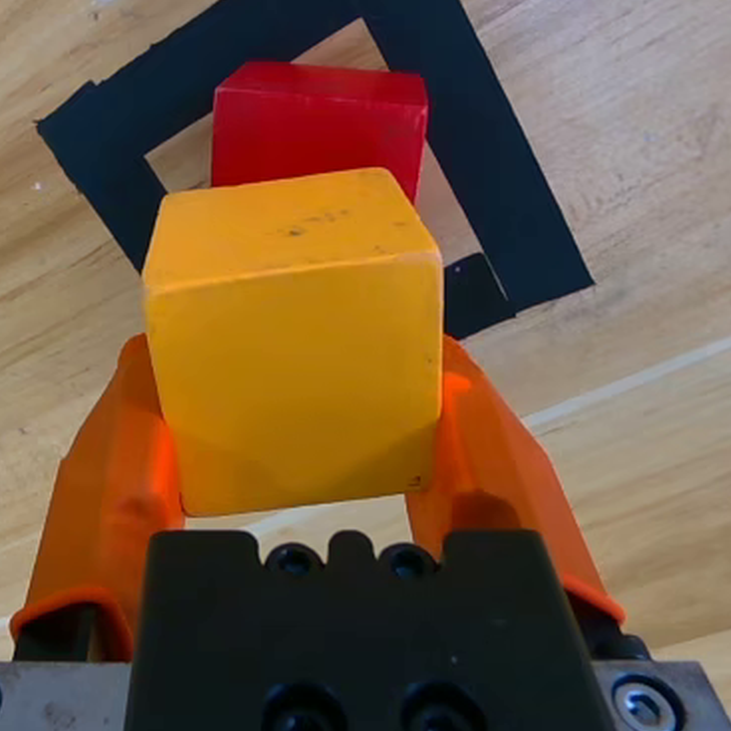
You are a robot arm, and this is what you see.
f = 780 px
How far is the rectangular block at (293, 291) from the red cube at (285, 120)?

The estimated distance from the red cube at (285, 120) to the rectangular block at (293, 291) is 4.9cm.

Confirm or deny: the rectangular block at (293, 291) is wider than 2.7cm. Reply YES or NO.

YES

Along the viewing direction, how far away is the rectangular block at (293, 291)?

Looking through the camera, the rectangular block at (293, 291) is about 10.8cm away.

